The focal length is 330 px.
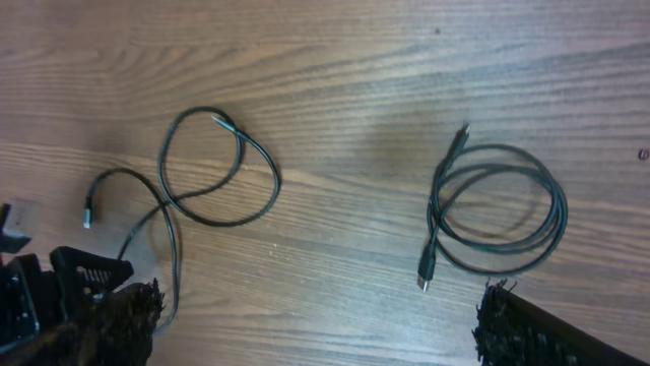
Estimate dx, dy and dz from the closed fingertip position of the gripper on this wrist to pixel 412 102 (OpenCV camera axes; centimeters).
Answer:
(7.9, -10.4, 19.2)

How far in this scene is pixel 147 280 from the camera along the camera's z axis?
1.388 ft

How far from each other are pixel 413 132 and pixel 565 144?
4.59 inches

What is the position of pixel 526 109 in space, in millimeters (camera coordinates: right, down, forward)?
(164, -57, 261)

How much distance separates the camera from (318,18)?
0.299 meters

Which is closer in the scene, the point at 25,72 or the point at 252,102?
the point at 252,102

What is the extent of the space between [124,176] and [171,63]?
15.4cm

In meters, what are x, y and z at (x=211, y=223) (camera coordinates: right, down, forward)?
(-0.125, 0.047, 0.372)

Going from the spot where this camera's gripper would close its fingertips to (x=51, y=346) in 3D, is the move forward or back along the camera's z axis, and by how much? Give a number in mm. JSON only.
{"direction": "back", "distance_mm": 36}

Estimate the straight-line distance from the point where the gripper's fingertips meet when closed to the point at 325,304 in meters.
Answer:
0.272

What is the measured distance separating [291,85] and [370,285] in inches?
8.31

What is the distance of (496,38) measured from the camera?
0.259 metres

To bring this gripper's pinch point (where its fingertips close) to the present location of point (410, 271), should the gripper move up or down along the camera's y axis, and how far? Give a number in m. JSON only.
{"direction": "down", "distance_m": 0.052}

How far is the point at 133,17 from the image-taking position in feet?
1.181

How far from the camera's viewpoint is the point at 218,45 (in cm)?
33.4

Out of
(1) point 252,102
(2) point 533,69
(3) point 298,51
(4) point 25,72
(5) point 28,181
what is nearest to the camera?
(2) point 533,69

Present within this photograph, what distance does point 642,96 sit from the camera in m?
0.238

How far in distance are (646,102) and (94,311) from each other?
34.1cm

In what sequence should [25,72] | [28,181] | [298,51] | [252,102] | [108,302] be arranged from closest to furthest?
[108,302]
[298,51]
[252,102]
[25,72]
[28,181]

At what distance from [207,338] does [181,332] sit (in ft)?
0.134

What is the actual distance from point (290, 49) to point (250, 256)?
223 mm

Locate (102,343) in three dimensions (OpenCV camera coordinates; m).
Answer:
(-0.048, 0.035, 0.071)

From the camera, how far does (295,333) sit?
0.368m

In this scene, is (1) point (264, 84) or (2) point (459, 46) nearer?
(2) point (459, 46)

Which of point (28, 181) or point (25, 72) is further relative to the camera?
point (28, 181)

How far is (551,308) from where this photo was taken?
0.281m

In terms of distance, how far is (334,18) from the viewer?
0.295 metres
